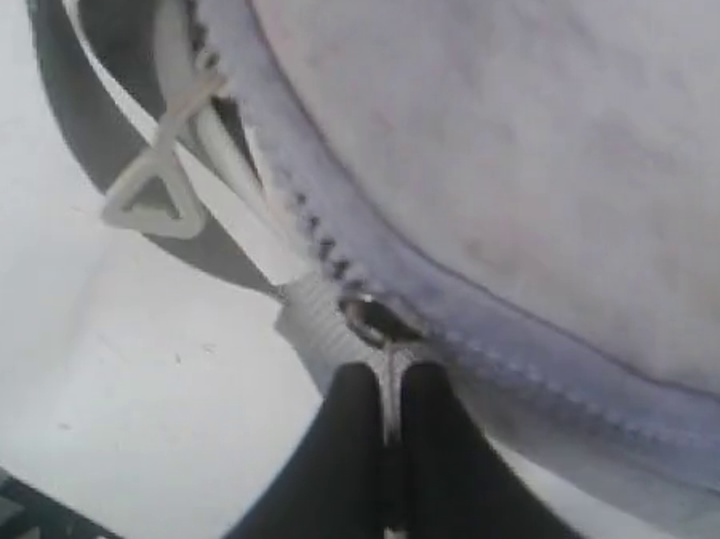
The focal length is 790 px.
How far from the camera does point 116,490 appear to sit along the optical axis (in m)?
0.288

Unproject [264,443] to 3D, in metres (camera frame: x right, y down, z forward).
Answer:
(-0.032, 0.059, 0.273)

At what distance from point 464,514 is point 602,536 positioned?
0.200 metres

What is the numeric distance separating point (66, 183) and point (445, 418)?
8.53 inches

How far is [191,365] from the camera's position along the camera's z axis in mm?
275

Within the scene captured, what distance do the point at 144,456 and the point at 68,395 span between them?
3.5cm

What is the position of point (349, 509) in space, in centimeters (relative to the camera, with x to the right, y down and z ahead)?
(-0.1, 2.4, 8.1)

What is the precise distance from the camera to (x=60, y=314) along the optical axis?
284 mm

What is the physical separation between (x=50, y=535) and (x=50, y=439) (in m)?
0.037

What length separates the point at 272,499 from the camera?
0.083 m

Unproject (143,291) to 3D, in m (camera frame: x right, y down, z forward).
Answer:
(-0.075, 0.008, 0.275)

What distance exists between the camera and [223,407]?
27.4 centimetres

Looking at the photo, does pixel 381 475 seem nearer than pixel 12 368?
Yes

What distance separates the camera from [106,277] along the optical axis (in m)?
0.278

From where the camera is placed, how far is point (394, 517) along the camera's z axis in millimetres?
111

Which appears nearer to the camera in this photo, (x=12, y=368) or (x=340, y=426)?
(x=340, y=426)

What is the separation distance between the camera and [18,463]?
295 mm

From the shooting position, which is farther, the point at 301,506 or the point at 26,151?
the point at 26,151

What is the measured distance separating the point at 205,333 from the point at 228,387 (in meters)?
0.020

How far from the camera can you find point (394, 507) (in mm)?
110

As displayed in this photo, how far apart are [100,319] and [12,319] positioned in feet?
0.113
